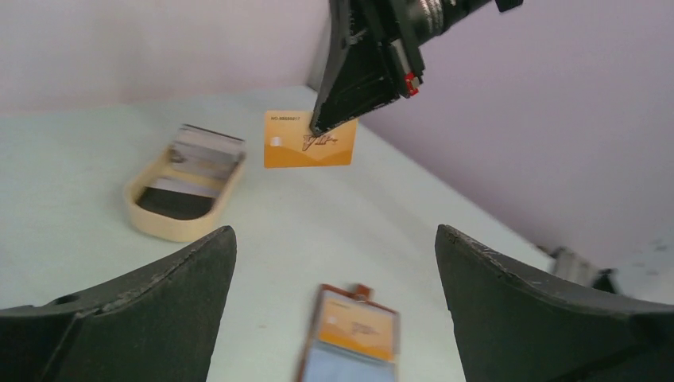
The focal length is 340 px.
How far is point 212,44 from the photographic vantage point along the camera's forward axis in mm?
637

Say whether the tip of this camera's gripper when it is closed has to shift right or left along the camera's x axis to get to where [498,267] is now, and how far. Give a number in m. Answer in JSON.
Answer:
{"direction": "right", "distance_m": 0.046}

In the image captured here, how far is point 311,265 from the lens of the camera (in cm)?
44.6

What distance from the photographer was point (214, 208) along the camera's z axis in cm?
40.6

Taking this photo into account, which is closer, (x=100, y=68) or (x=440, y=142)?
(x=100, y=68)

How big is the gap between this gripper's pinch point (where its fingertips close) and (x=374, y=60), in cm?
18.0

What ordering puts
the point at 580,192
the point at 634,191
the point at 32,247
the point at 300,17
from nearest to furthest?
the point at 32,247 < the point at 634,191 < the point at 580,192 < the point at 300,17

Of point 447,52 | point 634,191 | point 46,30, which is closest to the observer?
point 46,30

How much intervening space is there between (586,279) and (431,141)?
41.1 centimetres

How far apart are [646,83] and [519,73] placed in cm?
18.9

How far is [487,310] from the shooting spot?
0.321 feet

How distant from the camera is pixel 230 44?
2.187 feet

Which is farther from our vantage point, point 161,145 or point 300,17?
point 300,17

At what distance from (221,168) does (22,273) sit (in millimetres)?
237

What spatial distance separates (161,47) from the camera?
0.569 m

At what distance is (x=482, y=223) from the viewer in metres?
0.669

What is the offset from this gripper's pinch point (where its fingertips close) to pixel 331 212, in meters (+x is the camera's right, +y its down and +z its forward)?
(-0.011, 0.014, 0.391)

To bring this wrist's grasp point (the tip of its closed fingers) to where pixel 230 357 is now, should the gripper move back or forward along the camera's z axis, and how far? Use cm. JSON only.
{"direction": "forward", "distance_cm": 17.6}

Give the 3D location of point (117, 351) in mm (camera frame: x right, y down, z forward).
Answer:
(-46, 33, 70)

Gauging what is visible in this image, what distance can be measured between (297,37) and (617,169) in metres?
0.704

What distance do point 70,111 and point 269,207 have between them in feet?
1.123

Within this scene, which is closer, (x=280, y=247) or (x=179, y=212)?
(x=179, y=212)

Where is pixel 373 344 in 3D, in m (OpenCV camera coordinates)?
(0.038, 0.168, 0.376)

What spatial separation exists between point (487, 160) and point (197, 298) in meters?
0.734

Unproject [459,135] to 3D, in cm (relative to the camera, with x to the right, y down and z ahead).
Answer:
(26.8, -12.5, 75.4)

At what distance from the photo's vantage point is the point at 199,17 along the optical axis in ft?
1.925

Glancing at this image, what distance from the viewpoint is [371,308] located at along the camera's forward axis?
41.3 cm
